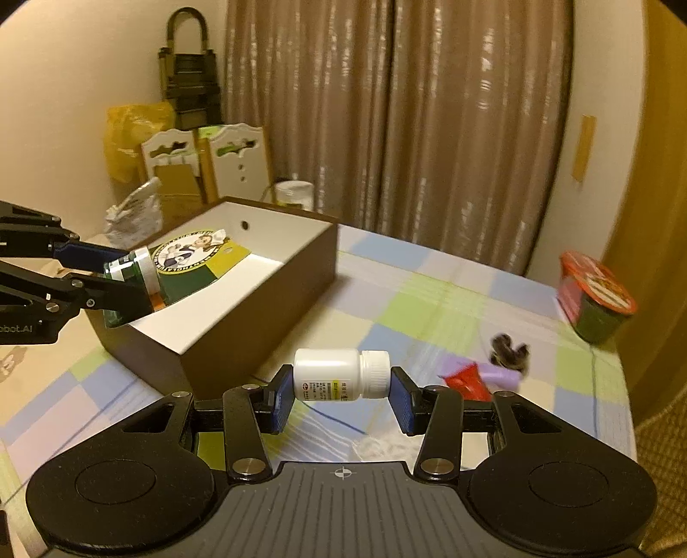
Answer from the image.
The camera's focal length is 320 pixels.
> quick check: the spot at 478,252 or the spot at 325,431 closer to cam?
spot at 325,431
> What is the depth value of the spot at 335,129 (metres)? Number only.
1.48
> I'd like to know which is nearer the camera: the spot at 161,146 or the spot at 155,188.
spot at 155,188
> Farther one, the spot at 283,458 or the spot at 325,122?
spot at 325,122
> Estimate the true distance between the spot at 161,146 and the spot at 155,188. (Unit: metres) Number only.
0.40
